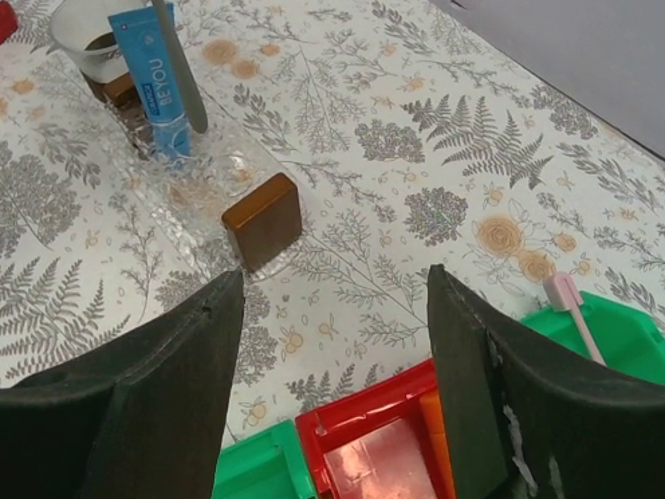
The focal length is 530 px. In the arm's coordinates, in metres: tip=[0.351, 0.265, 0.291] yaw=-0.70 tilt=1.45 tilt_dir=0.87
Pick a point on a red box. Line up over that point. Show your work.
Red box: at (368, 444)
Going straight down, the gripper lands at: (336, 439)
Error right in the picture ≈ 0.023 m
Error up in the picture ≈ 0.002 m
Picture right, in the arm's axes = (cos(yaw), sin(yaw)) = (cos(-0.70), sin(-0.70)) = (0.765, -0.644)
Picture up, in the arm's axes = (-sin(yaw), cos(yaw)) = (0.644, 0.765)
Move = error right × picture right + error up × picture up = 0.023 × (0.765, -0.644) + 0.002 × (0.644, 0.765) = (0.019, -0.013) m
Goal = tip + move = (0.351, 0.265) + (0.019, -0.013) = (0.370, 0.252) m
Distance to move = √(0.019² + (-0.013)²) = 0.023 m
Lined up before moving (within 0.02 m)? 0.023 ≥ 0.02, so no
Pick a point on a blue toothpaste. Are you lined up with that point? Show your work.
Blue toothpaste: at (141, 44)
Going straight down, the gripper lands at: (336, 439)
Error right in the picture ≈ -0.145 m
Error up in the picture ≈ 0.249 m
Picture right, in the arm's axes = (cos(yaw), sin(yaw)) = (cos(-0.70), sin(-0.70)) = (0.765, -0.644)
Picture up, in the arm's axes = (-sin(yaw), cos(yaw)) = (0.644, 0.765)
Move = error right × picture right + error up × picture up = -0.145 × (0.765, -0.644) + 0.249 × (0.644, 0.765) = (0.049, 0.284) m
Goal = tip + move = (0.351, 0.265) + (0.049, 0.284) = (0.400, 0.549) m
Distance to move = √(0.049² + 0.284²) = 0.288 m
Lined up (within 0.02 m)? 0.288 ≥ 0.02, so no
